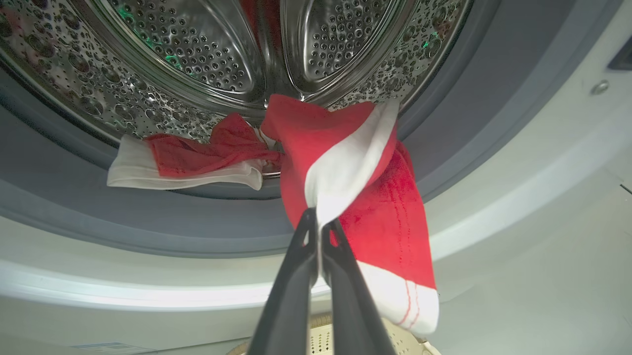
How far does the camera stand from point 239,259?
0.156m

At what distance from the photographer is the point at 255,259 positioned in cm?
16.2

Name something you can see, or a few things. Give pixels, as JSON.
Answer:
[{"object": "steel drum", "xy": [208, 54]}]
